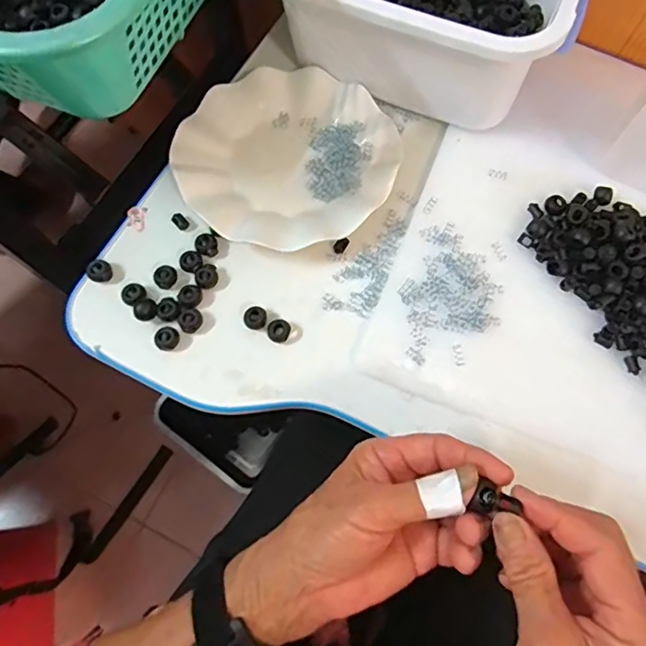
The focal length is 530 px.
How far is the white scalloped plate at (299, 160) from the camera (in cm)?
45.6
